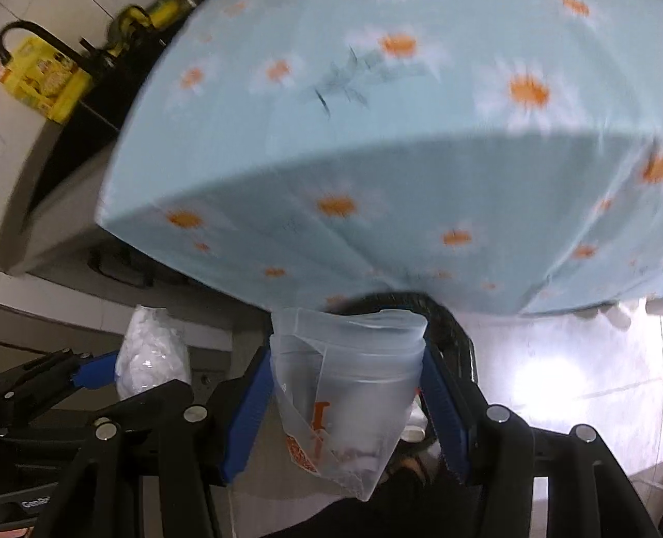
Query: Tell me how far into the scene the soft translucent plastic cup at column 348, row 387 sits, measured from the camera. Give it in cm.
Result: 8.9
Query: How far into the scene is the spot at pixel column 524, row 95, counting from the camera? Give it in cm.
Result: 10.8
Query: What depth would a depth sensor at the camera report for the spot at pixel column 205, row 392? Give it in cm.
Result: 94.8
